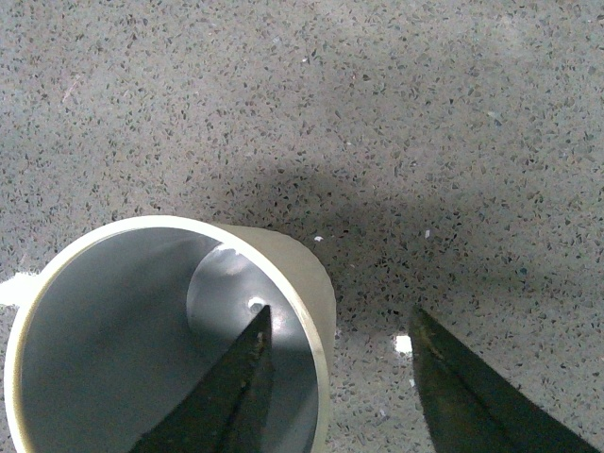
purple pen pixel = Not in view.
